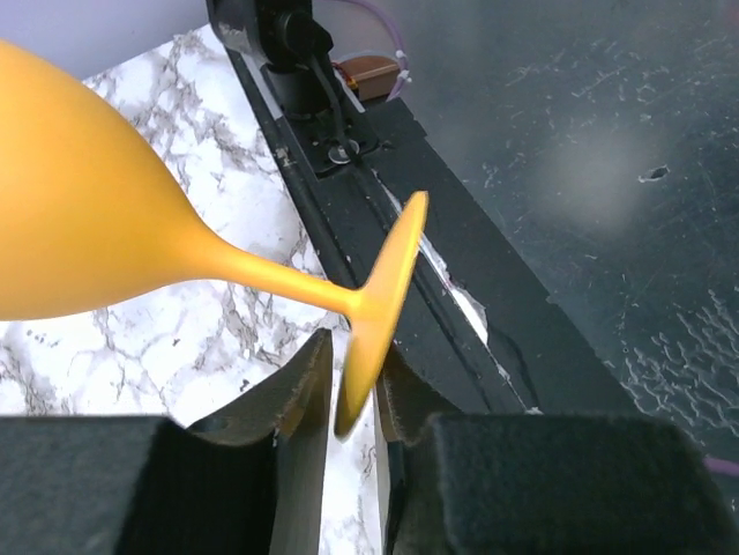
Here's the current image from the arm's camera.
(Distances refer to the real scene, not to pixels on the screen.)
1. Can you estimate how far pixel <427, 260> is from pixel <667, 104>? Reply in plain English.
Measured in 3D, the distance from pixel <667, 104> to pixel <427, 260> is 26.5 centimetres.
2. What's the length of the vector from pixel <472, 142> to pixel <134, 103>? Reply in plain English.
The real-world distance between pixel <472, 142> and pixel <134, 103> is approximately 42.6 centimetres.
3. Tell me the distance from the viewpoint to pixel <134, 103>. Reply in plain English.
Measured from the camera, pixel <134, 103> is 56.1 centimetres away.
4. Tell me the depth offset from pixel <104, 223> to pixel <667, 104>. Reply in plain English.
How much farther pixel <667, 104> is than pixel <104, 223> from the camera: 29.1 centimetres.
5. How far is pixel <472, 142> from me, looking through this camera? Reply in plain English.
The depth of pixel <472, 142> is 42.4 centimetres.
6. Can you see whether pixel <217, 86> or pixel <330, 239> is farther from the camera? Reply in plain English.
As for pixel <217, 86> and pixel <330, 239>, the farther away is pixel <217, 86>.
